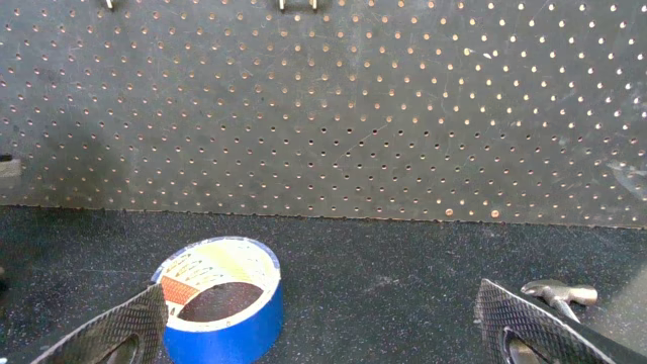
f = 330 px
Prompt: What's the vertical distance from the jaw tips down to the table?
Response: 6.1 in

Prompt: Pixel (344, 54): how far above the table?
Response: 6.9 in

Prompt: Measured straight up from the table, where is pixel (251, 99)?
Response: 5.2 in

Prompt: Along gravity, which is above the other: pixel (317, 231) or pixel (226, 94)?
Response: Pixel (226, 94)

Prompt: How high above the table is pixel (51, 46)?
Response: 7.0 in

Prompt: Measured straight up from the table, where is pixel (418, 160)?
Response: 2.9 in

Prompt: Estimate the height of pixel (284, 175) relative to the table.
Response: 2.0 in

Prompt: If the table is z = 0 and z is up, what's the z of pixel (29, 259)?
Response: 0.0 in

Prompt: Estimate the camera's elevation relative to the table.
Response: 9.1 in

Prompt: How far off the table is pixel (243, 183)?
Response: 1.6 in

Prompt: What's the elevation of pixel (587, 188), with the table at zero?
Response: 1.9 in

